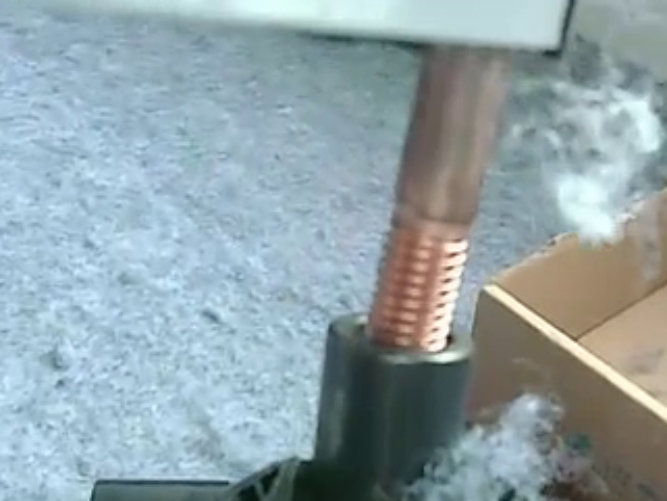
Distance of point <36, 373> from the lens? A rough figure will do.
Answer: 0.30 m
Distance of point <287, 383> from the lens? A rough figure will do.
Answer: 0.30 m
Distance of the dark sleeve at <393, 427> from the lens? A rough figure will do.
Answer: 0.11 m
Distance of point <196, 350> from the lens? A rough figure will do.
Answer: 0.31 m
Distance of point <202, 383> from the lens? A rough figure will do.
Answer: 0.30 m
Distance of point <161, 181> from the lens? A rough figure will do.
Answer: 0.39 m
